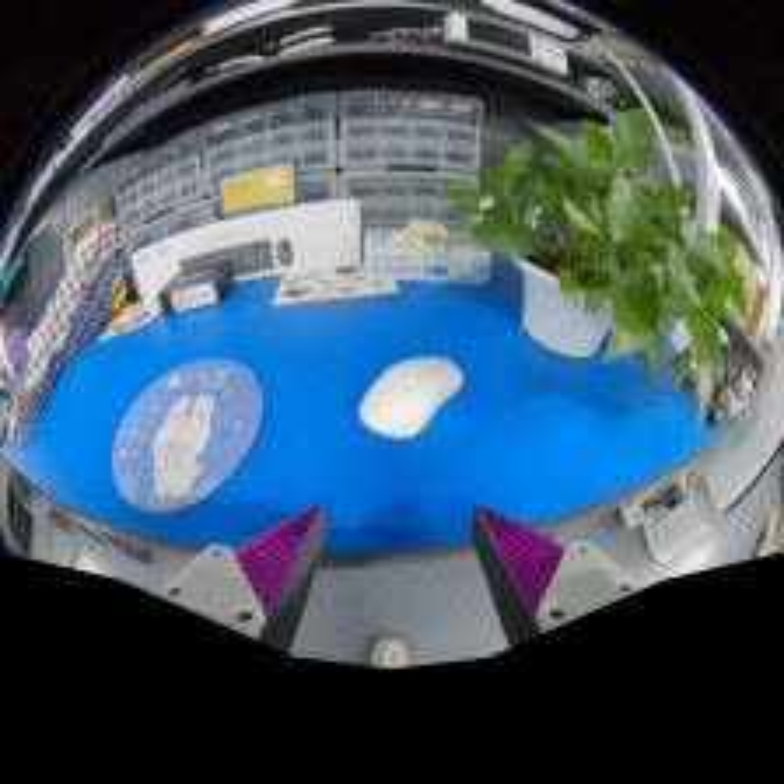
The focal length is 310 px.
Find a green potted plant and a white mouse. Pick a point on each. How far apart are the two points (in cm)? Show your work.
Green potted plant: at (596, 250), depth ~ 23.7 cm
White mouse: at (400, 404), depth ~ 26.8 cm
Difference across the image ~ 25.6 cm
Depth difference = 26.8 - 23.7 = 3.1 cm
Straight-line distance = sqrt(difference across the image**2 + depth difference**2) = sqrt(25.6**2 + 3.1**2) = 25.8 cm
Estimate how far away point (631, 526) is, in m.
0.805
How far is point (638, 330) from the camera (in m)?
0.147
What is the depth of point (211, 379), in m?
0.324
